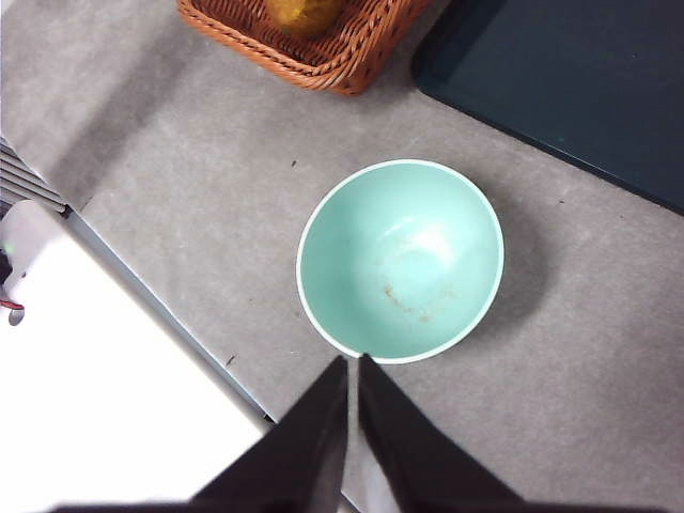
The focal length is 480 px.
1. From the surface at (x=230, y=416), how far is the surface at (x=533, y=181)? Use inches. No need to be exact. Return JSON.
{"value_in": 10}
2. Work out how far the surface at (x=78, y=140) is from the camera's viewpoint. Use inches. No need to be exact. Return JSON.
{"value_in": 19}
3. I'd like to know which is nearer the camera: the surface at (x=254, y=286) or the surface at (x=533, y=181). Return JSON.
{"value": "surface at (x=533, y=181)"}
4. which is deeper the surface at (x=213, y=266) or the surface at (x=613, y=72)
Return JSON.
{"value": "surface at (x=213, y=266)"}
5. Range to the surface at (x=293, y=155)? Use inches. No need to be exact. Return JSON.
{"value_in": 15}
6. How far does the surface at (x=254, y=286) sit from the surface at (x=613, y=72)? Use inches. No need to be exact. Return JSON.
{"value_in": 11}
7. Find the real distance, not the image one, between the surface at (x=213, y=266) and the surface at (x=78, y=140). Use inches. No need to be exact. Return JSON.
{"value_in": 9}
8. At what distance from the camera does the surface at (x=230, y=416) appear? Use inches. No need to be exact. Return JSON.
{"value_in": 13}
